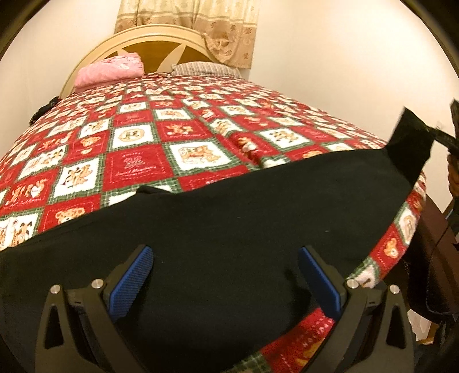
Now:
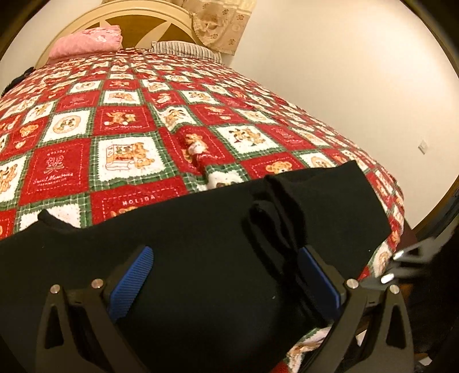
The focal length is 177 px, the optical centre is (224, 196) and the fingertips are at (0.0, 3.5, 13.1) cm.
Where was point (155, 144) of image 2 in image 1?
[216, 146]
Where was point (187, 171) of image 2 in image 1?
[247, 161]
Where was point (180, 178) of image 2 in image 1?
[244, 165]
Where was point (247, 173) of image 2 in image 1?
[290, 160]
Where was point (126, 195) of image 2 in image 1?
[207, 177]
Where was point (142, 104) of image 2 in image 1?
[193, 119]
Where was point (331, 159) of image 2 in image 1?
[352, 147]
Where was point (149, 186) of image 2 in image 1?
[222, 172]
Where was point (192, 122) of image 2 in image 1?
[239, 129]
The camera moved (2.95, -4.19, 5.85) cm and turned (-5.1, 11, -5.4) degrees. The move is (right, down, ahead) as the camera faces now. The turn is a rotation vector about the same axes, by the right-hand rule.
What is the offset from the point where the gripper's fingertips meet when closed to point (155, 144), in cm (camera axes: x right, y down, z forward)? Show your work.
Same point in image 1: (216, 146)
Lens distortion: too large to triangulate
Estimated depth ≈ 19.4 cm
Right of the camera ≈ -8.3 cm
Down from the camera ≈ -6.2 cm
From the fingertips = (right, down, depth) - fingertips = (-8.3, -6.2, 19.4) - (0.0, 3.5, 13.1) = (-8.3, -9.7, 6.3) cm
If I closed now, would that point be between the fingertips? no
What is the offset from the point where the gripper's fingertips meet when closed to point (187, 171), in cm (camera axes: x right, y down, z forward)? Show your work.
Same point in image 1: (247, 161)
Lens distortion: small
With the camera's turn undone = (247, 161) rotated by (5.1, -11, 5.4) degrees = (217, 145)
Shift in x = 217 - 187 = 30 px
Pixels from centre = 217 - 224 = -7 px
Depth = (focal length × move right - pixels from centre × move ahead) / shift = (177 × 2.95 - (-7) × 5.85) / 30 = (522.15 - (-40.95)) / 30 = 563.1 / 30 = 18.8 cm
Right of the camera ≈ -4.0 cm
Down from the camera ≈ -2.8 cm
From the fingertips = (right, down, depth) - fingertips = (-4.0, -2.8, 18.8) - (0.0, 3.5, 13.1) = (-4.0, -6.3, 5.7) cm
If I closed now, would that point be between the fingertips? no
